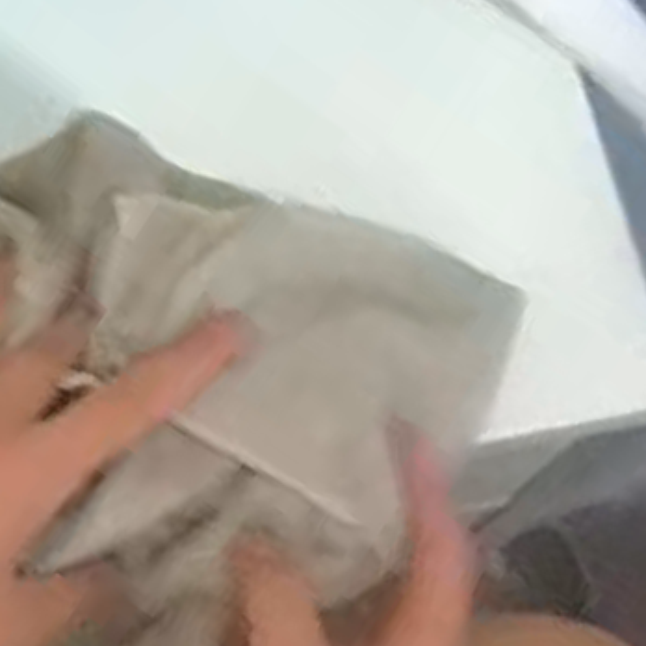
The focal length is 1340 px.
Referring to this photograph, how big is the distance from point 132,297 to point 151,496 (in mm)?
69

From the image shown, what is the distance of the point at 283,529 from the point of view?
0.440 metres

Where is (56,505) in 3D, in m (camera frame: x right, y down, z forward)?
(-0.086, 0.059, 0.426)

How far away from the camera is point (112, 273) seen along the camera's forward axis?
45.5 cm

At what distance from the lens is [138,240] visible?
1.504 feet

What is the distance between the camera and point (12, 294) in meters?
0.469

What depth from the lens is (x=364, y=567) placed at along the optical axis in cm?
45.7

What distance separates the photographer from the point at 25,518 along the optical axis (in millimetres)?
421

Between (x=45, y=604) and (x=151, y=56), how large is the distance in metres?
0.257

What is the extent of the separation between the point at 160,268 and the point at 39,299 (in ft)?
0.150

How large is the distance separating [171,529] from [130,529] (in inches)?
0.58

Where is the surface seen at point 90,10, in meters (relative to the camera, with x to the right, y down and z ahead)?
(-0.099, -0.132, 0.566)

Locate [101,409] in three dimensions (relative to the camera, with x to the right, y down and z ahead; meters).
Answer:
(-0.073, 0.028, 0.437)

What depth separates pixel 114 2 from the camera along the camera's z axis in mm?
568

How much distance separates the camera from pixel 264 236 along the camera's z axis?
455 millimetres

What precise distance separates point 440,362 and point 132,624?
5.58 inches

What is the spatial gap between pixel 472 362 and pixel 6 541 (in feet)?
0.579

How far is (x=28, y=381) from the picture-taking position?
449 mm
